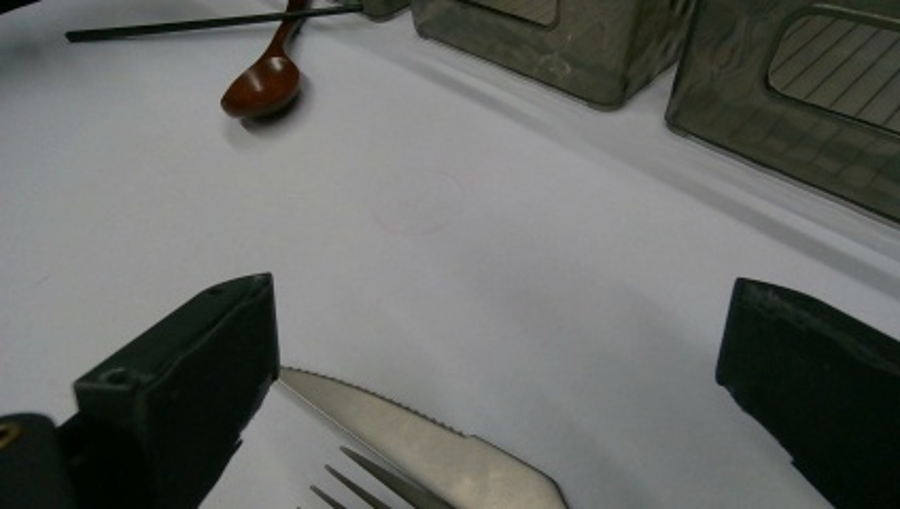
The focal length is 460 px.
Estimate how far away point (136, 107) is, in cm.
27.8
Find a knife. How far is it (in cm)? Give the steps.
Position in the image: (425, 446)
Opposite edges: (407, 478), (432, 420)
Apparent size = √((432 - 407)² + (478 - 420)²) = 63 px
True size ≈ 1.7 cm
Distance = focal length × true size / apparent size = 460 × 1.7 / 63 = 12.4 cm
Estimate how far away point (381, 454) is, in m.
0.132
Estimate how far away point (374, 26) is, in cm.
30.5
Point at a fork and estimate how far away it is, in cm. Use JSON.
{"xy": [353, 488], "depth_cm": 12.7}
